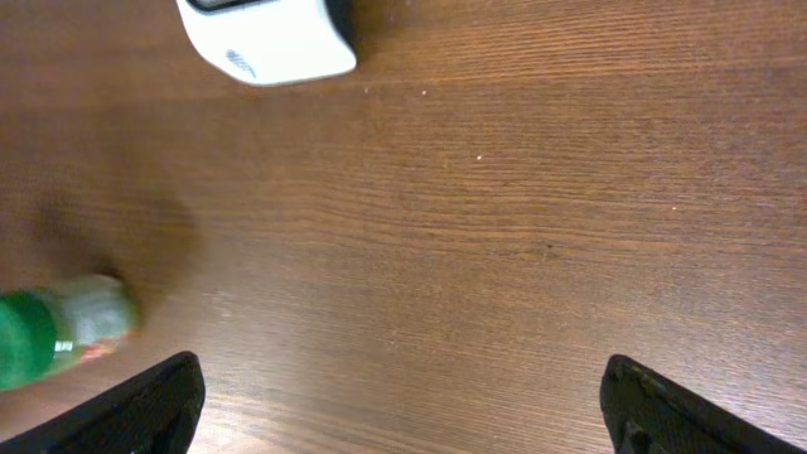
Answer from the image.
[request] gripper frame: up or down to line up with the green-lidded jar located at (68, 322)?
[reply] Down
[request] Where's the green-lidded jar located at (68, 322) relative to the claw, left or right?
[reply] Left
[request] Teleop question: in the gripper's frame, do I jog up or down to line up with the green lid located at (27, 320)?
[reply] Down
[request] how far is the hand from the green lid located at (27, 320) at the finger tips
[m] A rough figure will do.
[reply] 0.32 m
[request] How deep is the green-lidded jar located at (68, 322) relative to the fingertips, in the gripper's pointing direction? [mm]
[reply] 166 mm
